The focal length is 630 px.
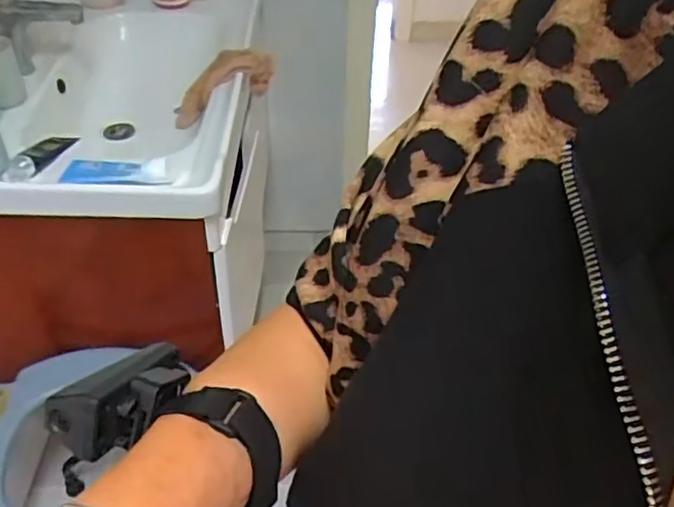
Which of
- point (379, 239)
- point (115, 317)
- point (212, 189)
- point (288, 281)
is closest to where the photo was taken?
point (379, 239)

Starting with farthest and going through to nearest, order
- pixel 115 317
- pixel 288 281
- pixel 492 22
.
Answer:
1. pixel 288 281
2. pixel 115 317
3. pixel 492 22

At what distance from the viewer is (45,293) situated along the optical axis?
1.116m

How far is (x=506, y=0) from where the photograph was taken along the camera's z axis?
227 mm

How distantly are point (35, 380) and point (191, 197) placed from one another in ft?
1.562

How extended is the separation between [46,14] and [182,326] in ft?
2.124

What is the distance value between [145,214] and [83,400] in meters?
0.683

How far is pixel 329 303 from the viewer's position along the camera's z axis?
34.6 centimetres

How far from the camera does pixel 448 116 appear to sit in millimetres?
245

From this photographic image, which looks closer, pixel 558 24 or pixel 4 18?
pixel 558 24

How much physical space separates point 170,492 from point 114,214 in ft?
2.467

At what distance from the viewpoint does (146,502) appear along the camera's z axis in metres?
0.238

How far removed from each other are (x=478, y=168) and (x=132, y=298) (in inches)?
40.28

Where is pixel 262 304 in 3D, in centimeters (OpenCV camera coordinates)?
(-23.4, 16.0, 200.5)

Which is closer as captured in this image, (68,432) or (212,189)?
(68,432)

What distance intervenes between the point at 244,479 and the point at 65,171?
0.807m

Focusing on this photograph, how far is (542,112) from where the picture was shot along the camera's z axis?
21.0cm

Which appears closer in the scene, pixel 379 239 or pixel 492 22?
pixel 492 22

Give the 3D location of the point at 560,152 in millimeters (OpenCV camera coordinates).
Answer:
(74, -33, 209)

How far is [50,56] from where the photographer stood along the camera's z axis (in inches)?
53.95

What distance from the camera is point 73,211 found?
3.040ft

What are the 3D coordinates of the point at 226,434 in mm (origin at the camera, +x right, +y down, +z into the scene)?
(-50, 81, 284)

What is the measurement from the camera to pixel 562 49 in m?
0.209
